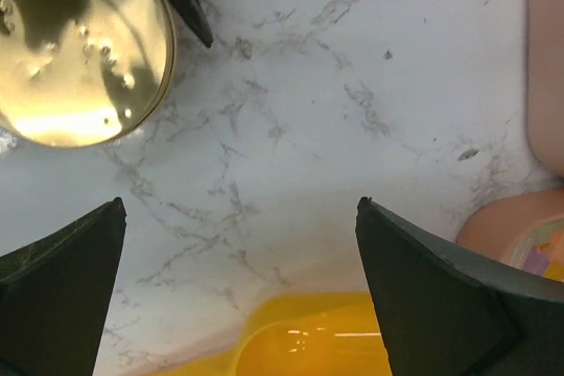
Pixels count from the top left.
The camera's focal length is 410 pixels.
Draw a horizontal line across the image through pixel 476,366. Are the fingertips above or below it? Above.
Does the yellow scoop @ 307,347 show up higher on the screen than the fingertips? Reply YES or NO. NO.
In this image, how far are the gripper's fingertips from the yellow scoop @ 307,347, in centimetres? Approx. 14.4 centimetres.
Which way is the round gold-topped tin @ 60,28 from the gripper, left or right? Left.
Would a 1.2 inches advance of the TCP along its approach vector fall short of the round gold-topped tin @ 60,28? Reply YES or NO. YES.
